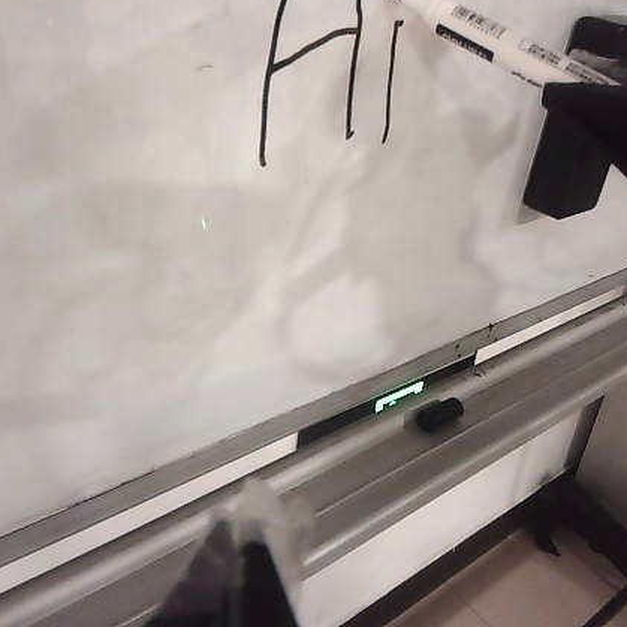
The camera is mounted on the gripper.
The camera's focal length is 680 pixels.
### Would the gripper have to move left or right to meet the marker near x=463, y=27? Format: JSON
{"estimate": "right"}

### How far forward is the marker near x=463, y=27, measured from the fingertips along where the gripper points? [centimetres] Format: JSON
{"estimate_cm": 23.7}

